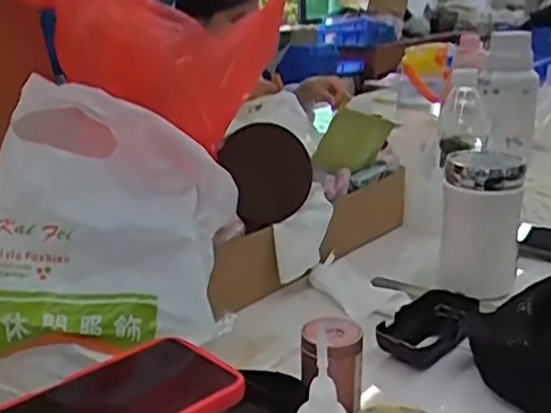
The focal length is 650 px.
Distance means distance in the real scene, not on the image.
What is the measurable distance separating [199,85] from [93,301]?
0.20m

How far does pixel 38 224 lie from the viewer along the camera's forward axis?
1.642ft

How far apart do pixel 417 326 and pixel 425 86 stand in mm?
909

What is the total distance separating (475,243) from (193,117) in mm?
311

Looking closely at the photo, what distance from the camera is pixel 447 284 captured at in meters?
0.69

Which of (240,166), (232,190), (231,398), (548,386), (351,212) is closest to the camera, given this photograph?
(231,398)

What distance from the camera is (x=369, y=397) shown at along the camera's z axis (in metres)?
0.56

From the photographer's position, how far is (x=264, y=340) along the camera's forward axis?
0.59m

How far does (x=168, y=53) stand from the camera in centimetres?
53.7

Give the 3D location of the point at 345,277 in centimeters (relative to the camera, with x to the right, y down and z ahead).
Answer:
(7.4, 7.5, 68.6)

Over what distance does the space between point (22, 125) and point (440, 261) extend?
431mm

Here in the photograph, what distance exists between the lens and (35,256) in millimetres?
503

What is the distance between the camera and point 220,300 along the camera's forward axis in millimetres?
633

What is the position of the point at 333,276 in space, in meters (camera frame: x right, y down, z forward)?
(0.062, 0.075, 0.694)

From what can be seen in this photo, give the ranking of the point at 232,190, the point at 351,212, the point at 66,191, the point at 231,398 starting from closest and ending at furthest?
the point at 231,398
the point at 66,191
the point at 232,190
the point at 351,212

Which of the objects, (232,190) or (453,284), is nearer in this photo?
(232,190)

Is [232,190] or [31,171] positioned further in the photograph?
[232,190]

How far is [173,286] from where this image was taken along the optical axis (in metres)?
0.52

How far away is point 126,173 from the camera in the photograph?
0.53 meters

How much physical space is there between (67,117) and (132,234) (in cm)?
10.6

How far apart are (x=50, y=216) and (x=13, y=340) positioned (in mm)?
98

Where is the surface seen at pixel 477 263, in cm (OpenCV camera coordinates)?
(20.7, 5.9, 66.7)

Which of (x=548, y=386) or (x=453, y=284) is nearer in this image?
(x=548, y=386)
